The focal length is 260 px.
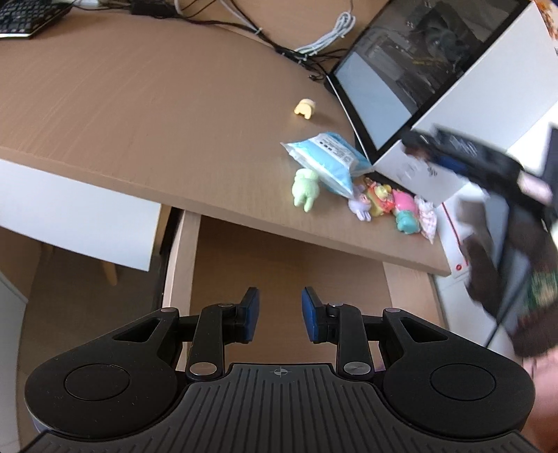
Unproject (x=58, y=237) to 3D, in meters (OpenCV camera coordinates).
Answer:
(-0.292, 0.013, 0.258)

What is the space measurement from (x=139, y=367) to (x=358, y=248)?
0.908 ft

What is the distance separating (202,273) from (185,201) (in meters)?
0.13

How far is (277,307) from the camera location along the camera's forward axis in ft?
1.16

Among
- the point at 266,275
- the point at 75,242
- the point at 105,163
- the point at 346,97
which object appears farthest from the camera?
the point at 346,97

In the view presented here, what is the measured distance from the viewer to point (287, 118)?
1.265ft

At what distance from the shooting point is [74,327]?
0.69 metres

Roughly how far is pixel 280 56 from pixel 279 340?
62.8 cm

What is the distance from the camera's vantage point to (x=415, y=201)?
1.348 ft

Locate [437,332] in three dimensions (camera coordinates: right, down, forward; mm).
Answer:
(52, 35, 71)

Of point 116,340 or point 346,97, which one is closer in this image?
point 116,340

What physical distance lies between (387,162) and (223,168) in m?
0.25

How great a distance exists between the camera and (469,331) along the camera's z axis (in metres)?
0.37

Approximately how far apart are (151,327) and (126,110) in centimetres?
25.4

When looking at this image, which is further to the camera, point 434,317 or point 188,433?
point 434,317

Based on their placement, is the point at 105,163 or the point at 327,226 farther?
the point at 327,226

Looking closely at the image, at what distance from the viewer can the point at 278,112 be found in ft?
1.26

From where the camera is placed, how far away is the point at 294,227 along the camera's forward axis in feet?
0.85

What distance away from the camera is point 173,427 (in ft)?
0.13

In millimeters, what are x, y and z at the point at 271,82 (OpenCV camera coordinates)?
(-13, -276, 444)

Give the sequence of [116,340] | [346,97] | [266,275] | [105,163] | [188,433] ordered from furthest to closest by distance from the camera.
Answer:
[346,97], [266,275], [105,163], [116,340], [188,433]

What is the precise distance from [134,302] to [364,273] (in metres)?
0.84

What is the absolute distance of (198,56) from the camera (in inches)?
14.64
